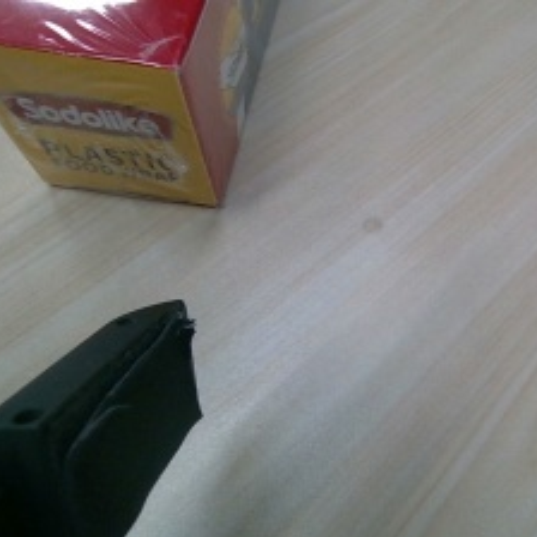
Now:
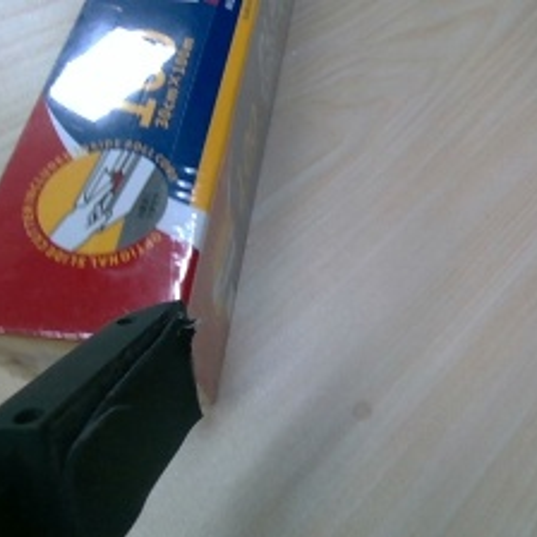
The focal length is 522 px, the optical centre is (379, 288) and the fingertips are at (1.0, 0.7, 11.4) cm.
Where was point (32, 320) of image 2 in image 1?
[31, 31]
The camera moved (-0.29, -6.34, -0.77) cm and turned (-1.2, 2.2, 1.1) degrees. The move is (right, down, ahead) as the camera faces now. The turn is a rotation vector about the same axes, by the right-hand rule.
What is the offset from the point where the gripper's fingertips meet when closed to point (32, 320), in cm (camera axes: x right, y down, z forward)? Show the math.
Same point in image 1: (31, 31)
Lens distortion: small
Corrected for the turn = (31, 31) rotated by (1.2, -2.2, -1.1) degrees = (-8, 17)
Parallax in y = 17 - 320 = -303 px
Pixels from centre = 17 - 288 = -271 px
Depth = (focal length · move down - pixels from centre · move ahead) / parallax = (522 · (-6.34) - (-271) · (-0.77)) / (-303) = (-3309.48 - 208.67) / (-303) = -3518.15 / (-303) = 11.6 cm
Right of the camera = (x - centre x) · depth / focal length = (32 - 379) · 11.6 / 522 = -7.7 cm
Down from the camera = (y - centre y) · depth / focal length = (320 - 288) · 11.6 / 522 = 0.7 cm
From the fingertips = (right, down, depth) - fingertips = (-7.7, 0.7, 11.6) - (1.0, 0.7, 11.4) = (-8.7, 0.0, 0.2) cm
Between the fingers? no
